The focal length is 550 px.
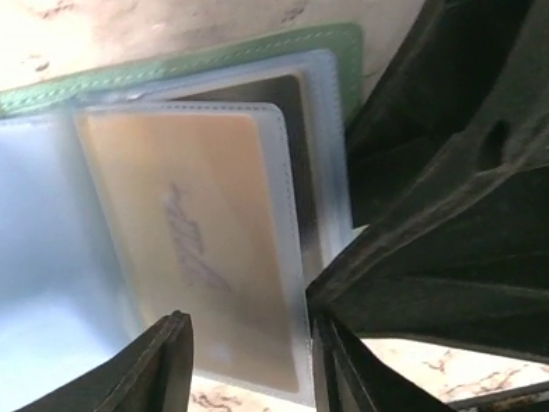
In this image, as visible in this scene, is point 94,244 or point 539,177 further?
point 94,244

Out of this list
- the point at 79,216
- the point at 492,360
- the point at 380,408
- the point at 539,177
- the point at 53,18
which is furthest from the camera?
the point at 492,360

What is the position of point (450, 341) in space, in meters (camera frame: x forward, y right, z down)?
(0.136, 0.045, 0.034)

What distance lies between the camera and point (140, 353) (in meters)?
0.109

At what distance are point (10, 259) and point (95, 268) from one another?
0.080ft

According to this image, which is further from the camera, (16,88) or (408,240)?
(16,88)

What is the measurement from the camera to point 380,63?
182 millimetres

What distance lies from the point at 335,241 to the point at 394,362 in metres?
0.093

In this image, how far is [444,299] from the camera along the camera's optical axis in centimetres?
13.2

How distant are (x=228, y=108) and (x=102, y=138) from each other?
4.1 centimetres

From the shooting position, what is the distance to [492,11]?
0.456 feet

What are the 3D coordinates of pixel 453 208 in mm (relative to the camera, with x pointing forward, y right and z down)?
(105, 34, 1)

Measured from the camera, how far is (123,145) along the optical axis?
0.144 m

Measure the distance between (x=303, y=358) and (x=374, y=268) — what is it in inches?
1.44

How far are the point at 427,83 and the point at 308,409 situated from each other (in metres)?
0.147

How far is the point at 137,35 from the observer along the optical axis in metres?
0.152

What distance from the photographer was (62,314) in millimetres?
173

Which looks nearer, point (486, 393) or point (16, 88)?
point (16, 88)

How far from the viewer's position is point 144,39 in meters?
0.153

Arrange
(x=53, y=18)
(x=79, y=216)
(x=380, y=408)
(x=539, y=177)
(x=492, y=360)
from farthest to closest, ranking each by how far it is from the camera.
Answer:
1. (x=492, y=360)
2. (x=79, y=216)
3. (x=53, y=18)
4. (x=539, y=177)
5. (x=380, y=408)

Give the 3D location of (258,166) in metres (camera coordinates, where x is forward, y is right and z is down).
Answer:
(0.126, -0.004, -0.009)

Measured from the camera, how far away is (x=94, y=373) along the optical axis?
0.097m

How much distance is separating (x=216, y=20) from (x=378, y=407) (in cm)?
11.7
